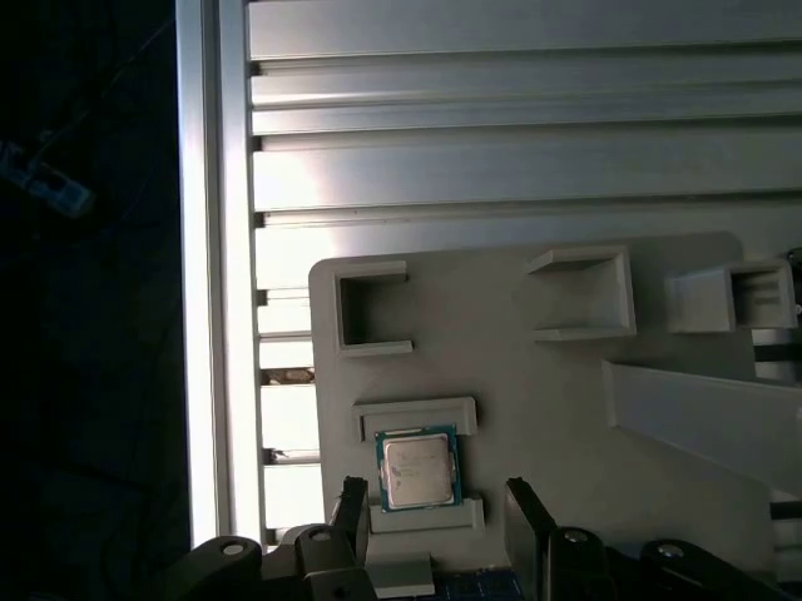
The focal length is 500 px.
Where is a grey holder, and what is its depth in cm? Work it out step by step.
Pixel: (722, 312)
Edge pixels: (728, 265), (733, 330)
Size in pixels = √((733 − 728)² + (330 − 265)²) = 65 px
True size ≈ 2.7 cm
Depth = focal length × true size ÷ size in pixels = 500 × 2.7 ÷ 65 = 20.8 cm
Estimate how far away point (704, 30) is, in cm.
25.7
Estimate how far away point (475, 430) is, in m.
0.230
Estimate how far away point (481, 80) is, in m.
0.256
